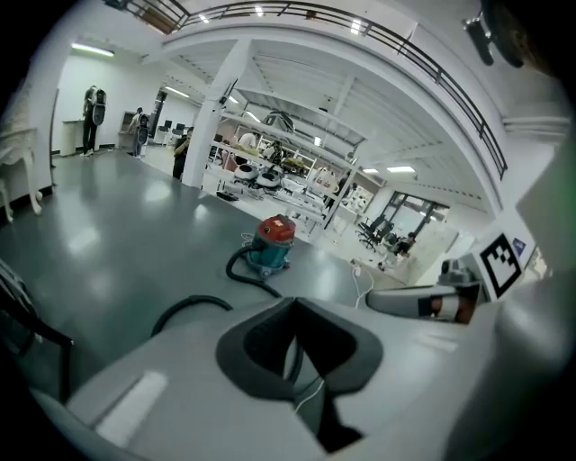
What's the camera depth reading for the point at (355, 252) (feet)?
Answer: 10.5 ft
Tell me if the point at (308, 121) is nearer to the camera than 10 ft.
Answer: yep
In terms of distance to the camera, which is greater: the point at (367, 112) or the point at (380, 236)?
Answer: the point at (380, 236)
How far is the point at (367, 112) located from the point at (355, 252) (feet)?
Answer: 10.5 ft
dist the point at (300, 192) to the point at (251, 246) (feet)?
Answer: 5.7 ft
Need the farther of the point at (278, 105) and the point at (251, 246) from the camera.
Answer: the point at (278, 105)
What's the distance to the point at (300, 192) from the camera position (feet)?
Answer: 7.7 ft
